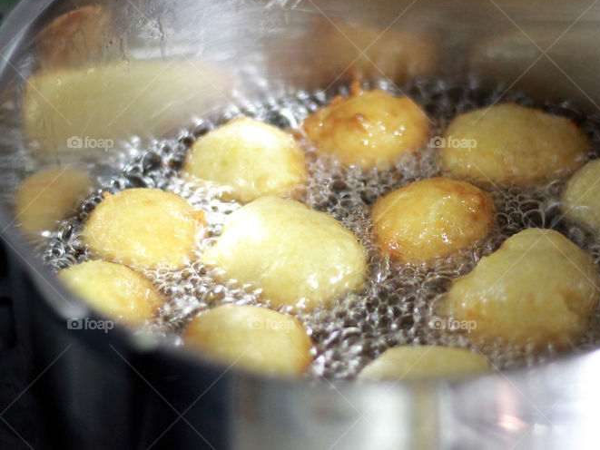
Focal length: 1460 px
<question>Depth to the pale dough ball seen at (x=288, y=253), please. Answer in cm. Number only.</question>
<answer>46.5</answer>
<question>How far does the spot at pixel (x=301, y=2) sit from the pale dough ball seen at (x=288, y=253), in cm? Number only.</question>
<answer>10.9</answer>
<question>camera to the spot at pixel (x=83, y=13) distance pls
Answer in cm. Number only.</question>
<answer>47.1</answer>
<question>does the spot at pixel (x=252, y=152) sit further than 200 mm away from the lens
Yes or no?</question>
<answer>Yes.</answer>
